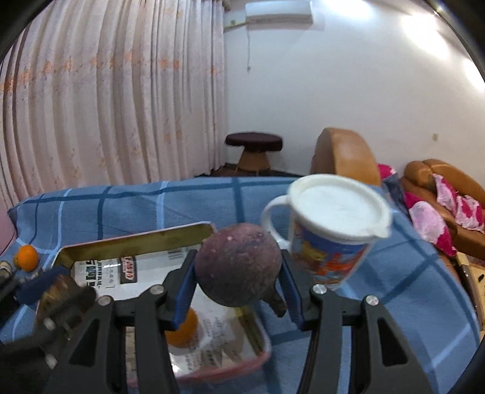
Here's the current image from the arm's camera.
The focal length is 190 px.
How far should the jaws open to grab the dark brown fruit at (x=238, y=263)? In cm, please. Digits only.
4.6
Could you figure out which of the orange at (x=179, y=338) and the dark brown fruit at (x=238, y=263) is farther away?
orange
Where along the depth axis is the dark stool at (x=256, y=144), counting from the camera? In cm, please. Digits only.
177.7
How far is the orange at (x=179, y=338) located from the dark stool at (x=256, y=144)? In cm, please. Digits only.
183.5
